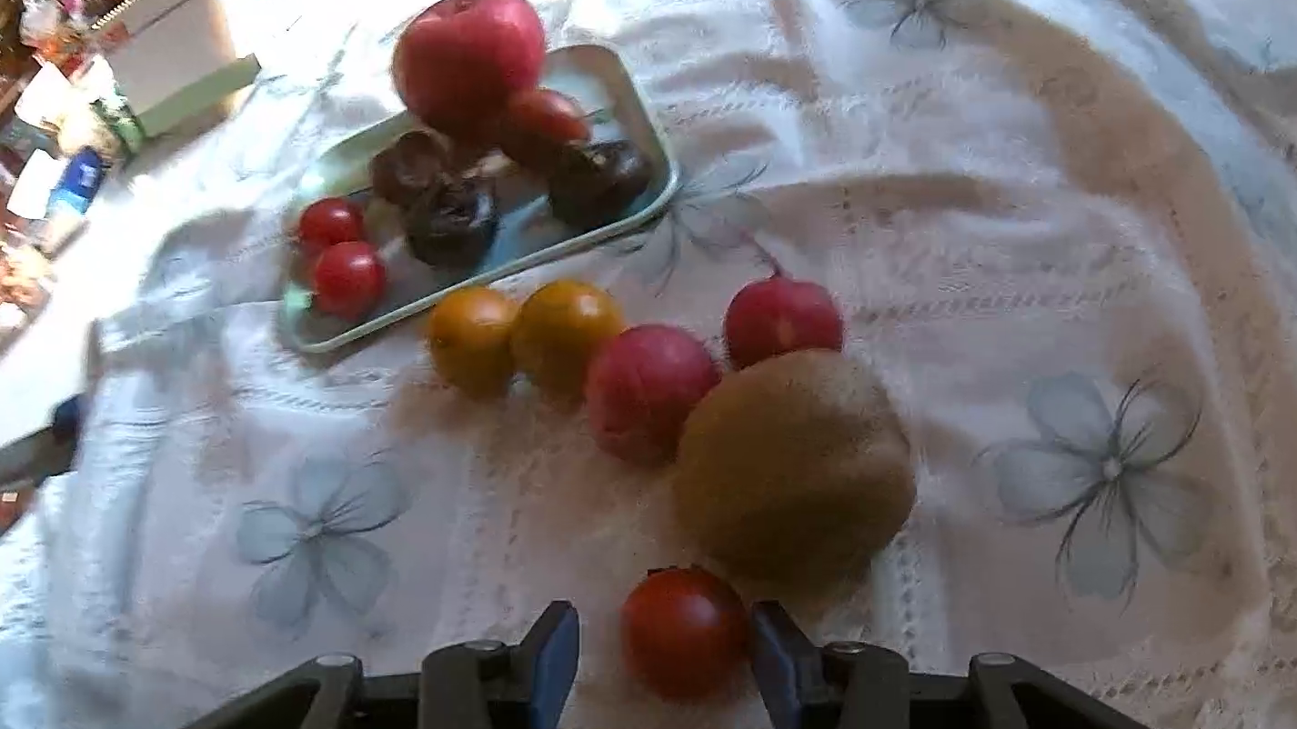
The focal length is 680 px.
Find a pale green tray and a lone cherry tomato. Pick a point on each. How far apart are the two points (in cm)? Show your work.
Pale green tray: at (642, 120), depth ≈ 27.3 cm
Lone cherry tomato: at (687, 629), depth ≈ 15.8 cm
Difference in the image plane ≈ 18.9 cm
Depth difference = 27.3 − 15.8 = 11.5 cm
Distance = √(difference in the image plane² + depth difference²) = √(18.9² + 11.5²) = 22.1 cm
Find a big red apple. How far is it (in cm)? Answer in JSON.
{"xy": [470, 61], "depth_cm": 24.8}
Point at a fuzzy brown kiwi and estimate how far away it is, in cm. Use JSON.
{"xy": [792, 474], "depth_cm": 15.5}
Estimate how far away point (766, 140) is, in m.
0.249
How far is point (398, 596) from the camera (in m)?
0.204
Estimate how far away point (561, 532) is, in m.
0.202
